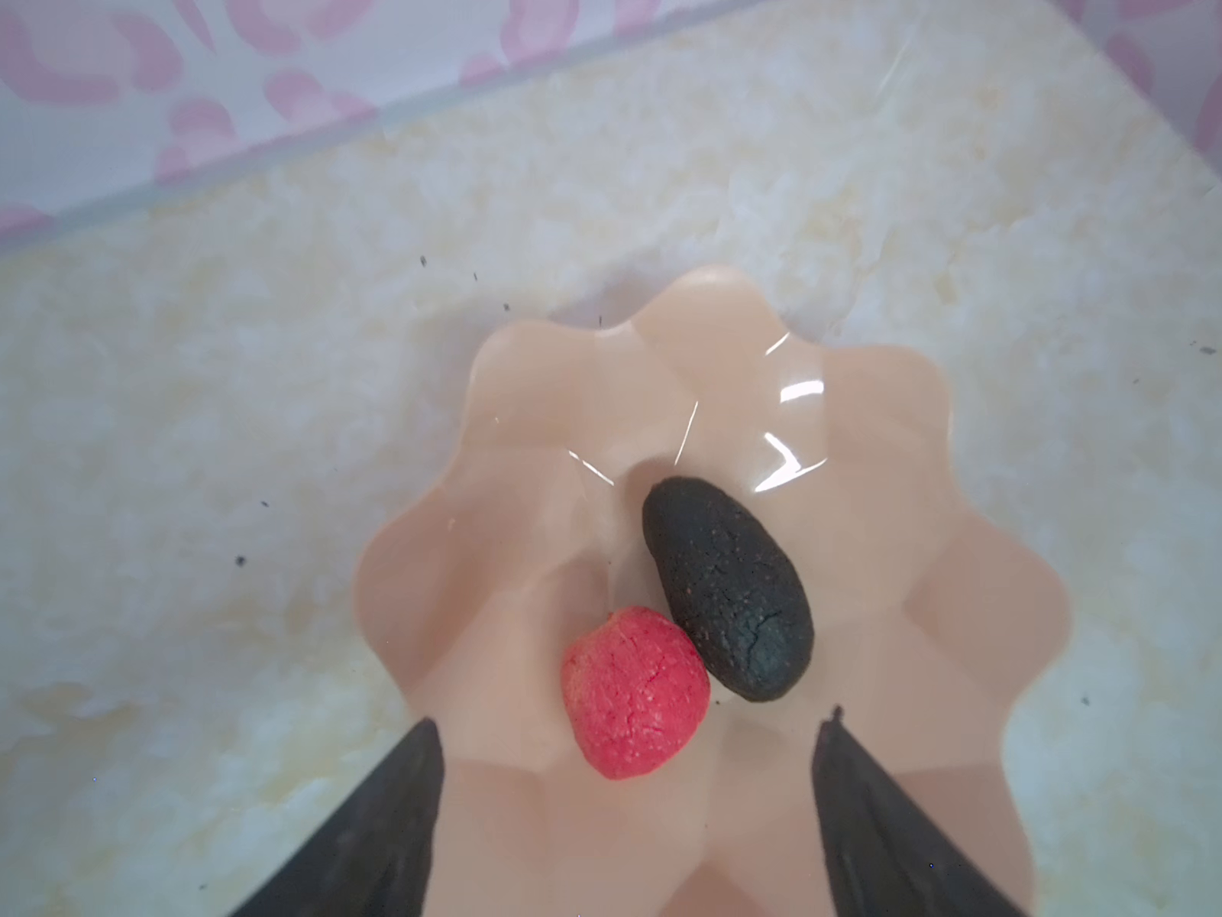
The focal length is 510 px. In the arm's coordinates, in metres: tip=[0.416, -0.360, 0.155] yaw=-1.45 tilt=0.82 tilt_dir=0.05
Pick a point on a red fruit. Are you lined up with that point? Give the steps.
Red fruit: at (633, 693)
Spot straight below the gripper: (602, 710)
Offset right in the picture ≈ 0.011 m
Offset up in the picture ≈ 0.005 m
Picture right, in the arm's axes = (cos(yaw), sin(yaw)) = (cos(-1.45), sin(-1.45)) = (0.121, -0.993)
Picture up, in the arm's axes = (-sin(yaw), cos(yaw)) = (0.993, 0.121)
Move = offset right · picture right + offset up · picture up = 0.011 · (0.121, -0.993) + 0.005 · (0.993, 0.121) = (0.006, -0.010) m
Target = tip + move = (0.416, -0.360) + (0.006, -0.010) = (0.422, -0.370) m
Length of the move = √(0.006² + (-0.010)²) = 0.012 m
Lined up (within 0.02 m)? 0.012 < 0.02, so yes
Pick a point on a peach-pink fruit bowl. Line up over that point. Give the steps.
Peach-pink fruit bowl: at (862, 445)
Spot straight below the gripper: (602, 710)
Offset right in the picture ≈ 0.119 m
Offset up in the picture ≈ 0.100 m
Picture right, in the arm's axes = (cos(yaw), sin(yaw)) = (cos(-1.45), sin(-1.45)) = (0.121, -0.993)
Picture up, in the arm's axes = (-sin(yaw), cos(yaw)) = (0.993, 0.121)
Move = offset right · picture right + offset up · picture up = 0.119 · (0.121, -0.993) + 0.100 · (0.993, 0.121) = (0.114, -0.106) m
Target = tip + move = (0.416, -0.360) + (0.114, -0.106) = (0.530, -0.466) m
Length of the move = √(0.114² + (-0.106)²) = 0.156 m
Lined up already (within 0.02 m)? 0.156 ≥ 0.02, so no
